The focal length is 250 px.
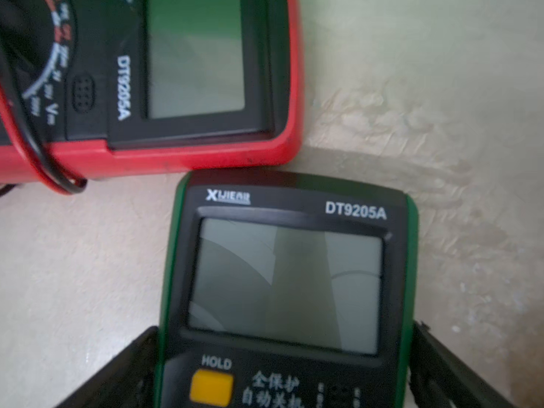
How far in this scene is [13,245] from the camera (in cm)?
12.7

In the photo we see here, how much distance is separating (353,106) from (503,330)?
10.9cm

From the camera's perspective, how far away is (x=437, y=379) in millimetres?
75

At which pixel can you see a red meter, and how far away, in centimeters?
[165, 76], 8.6 centimeters

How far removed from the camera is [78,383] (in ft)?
0.394

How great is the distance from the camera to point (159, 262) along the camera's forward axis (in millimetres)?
118

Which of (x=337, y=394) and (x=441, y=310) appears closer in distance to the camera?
(x=337, y=394)

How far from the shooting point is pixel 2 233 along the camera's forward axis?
0.421 feet

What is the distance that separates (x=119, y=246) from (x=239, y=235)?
72 millimetres

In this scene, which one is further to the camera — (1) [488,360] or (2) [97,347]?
(2) [97,347]

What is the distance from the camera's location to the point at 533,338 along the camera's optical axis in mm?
98

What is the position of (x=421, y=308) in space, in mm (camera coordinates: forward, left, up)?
(104, -64, -42)

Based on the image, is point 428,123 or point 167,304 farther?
point 428,123

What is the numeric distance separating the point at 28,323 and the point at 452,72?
224 mm

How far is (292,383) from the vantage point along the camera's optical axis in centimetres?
7.7

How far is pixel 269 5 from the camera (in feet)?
0.277

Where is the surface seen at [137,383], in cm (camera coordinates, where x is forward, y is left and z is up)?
(8.3, 4.3, -5.3)

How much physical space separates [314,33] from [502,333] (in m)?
0.147
